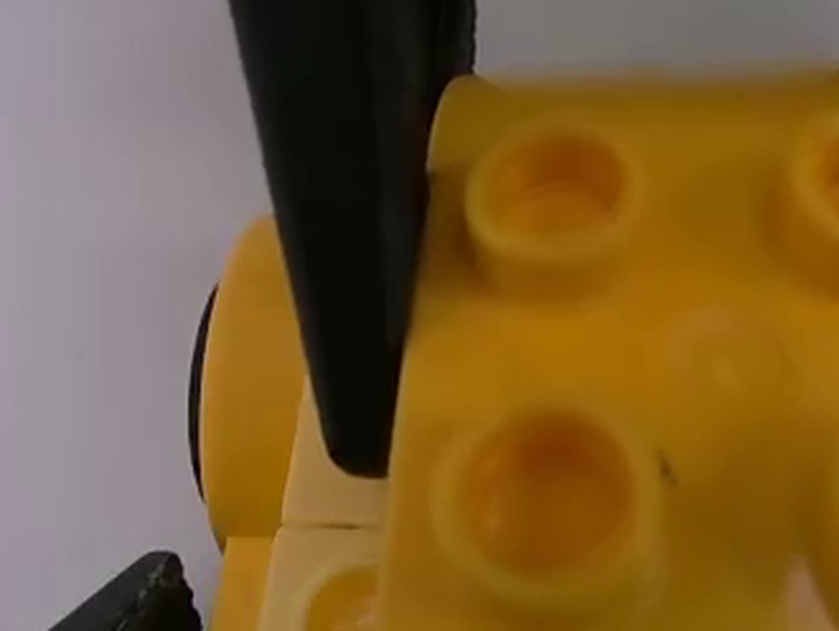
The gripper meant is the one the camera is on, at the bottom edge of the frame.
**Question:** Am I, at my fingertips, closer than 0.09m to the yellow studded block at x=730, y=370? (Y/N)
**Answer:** Y.

